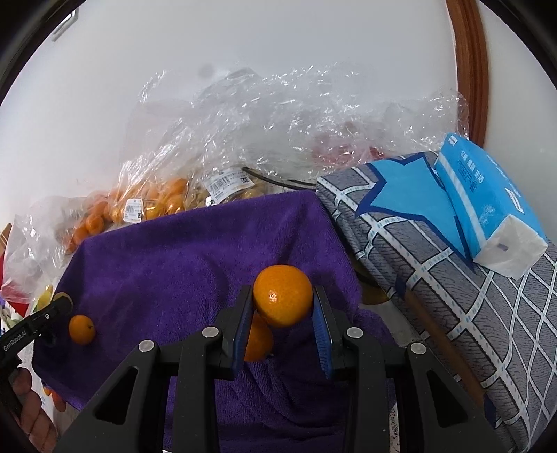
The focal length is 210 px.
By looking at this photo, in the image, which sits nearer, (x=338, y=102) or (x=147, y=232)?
(x=147, y=232)

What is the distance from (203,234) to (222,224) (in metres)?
0.024

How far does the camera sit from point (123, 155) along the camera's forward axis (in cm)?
29.4

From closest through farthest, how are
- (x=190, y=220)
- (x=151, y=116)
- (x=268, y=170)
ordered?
(x=190, y=220), (x=268, y=170), (x=151, y=116)

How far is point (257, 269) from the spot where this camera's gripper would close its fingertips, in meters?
0.052

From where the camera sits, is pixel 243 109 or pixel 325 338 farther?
pixel 243 109

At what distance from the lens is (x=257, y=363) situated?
119mm

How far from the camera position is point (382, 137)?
0.904ft

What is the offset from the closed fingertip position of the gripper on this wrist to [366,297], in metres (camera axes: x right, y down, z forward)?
(0.064, 0.010, 0.024)

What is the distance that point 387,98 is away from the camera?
11.27 inches

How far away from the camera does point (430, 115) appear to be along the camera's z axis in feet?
0.925

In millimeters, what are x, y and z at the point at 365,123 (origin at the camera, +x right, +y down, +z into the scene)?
(123, -169, 270)

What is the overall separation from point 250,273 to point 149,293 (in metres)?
0.105

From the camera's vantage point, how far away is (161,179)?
0.276 meters

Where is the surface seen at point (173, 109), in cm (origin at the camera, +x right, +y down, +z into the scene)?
(-17.3, -20.3, 26.5)

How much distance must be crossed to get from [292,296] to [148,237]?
195 mm

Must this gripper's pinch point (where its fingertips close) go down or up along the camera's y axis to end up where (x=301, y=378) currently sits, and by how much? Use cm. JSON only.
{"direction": "down", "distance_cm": 4.8}

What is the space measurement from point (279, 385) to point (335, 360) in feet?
0.204

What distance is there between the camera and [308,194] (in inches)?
7.71

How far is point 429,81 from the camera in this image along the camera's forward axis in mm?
255

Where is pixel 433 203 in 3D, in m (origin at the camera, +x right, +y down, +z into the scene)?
(0.144, -0.032, 0.166)

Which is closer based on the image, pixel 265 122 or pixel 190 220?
pixel 190 220

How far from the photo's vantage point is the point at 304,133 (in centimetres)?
27.6

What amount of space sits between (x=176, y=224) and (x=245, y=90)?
0.717ft

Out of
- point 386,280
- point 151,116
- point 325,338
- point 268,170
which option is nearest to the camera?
point 325,338

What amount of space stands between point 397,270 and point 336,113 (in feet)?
0.813

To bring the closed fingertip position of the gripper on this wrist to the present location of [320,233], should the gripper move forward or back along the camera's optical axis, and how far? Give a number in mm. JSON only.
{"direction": "forward", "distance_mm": 37}
